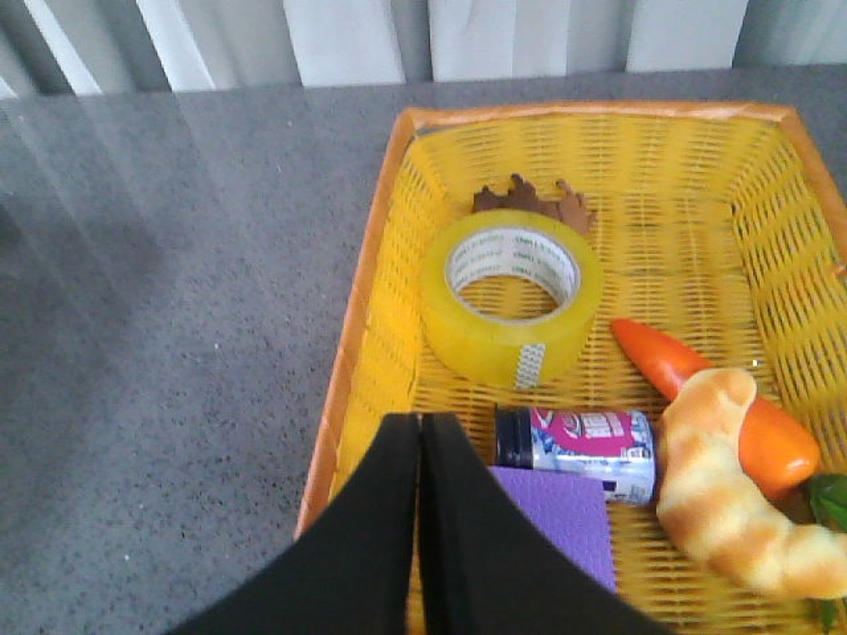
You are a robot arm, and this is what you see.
Prompt: Of the orange carrot and the yellow basket, which one is farther from the camera?
Response: yellow basket

Prompt: what's the real distance the tape at x=507, y=353 to the yellow basket at x=719, y=237
Use millimeters. Leave out the unit.
Response: 200

Prompt: Could you tell me the width of the tape, in millimeters? Leave out the unit.
Response: 104

Prompt: Estimate how far from the lens the tape is. Use millimeters. Leave out the unit.
Response: 374

